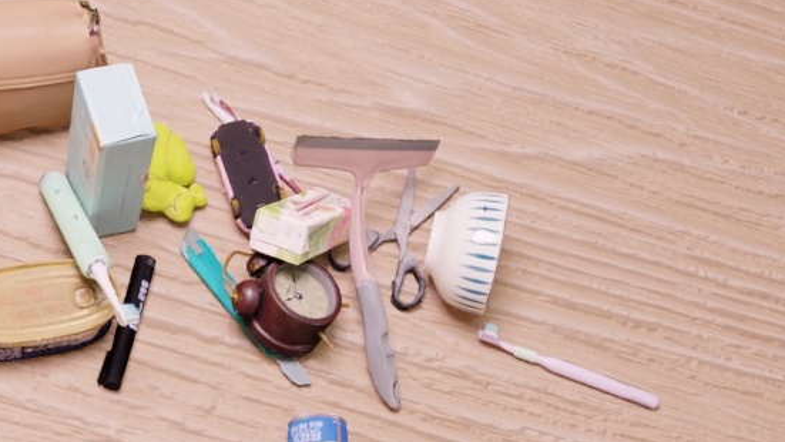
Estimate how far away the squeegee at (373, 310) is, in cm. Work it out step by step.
Opposite edges: (431, 138), (390, 410)
Physical size across the view ≈ 25.2 cm
Apparent size = sqrt((431 - 390)^2 + (410 - 138)^2) = 275 px
Focal length ≈ 1310 px
Depth = focal length * physical size / apparent size = 1310 * 25.2 / 275 = 120.0 cm
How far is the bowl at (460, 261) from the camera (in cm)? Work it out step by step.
Opposite edges: (483, 191), (456, 308)
Physical size across the view ≈ 11.4 cm
Apparent size = sqrt((483 - 456)^2 + (308 - 191)^2) = 120 px
Depth = focal length * physical size / apparent size = 1310 * 11.4 / 120 = 124.5 cm
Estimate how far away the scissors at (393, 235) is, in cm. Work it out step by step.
Opposite edges: (459, 188), (390, 301)
Physical size across the view ≈ 13.0 cm
Apparent size = sqrt((459 - 390)^2 + (301 - 188)^2) = 132 px
Depth = focal length * physical size / apparent size = 1310 * 13.0 / 132 = 129.0 cm
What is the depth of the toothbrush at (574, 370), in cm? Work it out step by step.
Opposite edges: (479, 329), (657, 408)
Physical size across the view ≈ 18.8 cm
Apparent size = sqrt((657 - 479)^2 + (408 - 329)^2) = 195 px
Depth = focal length * physical size / apparent size = 1310 * 18.8 / 195 = 126.3 cm
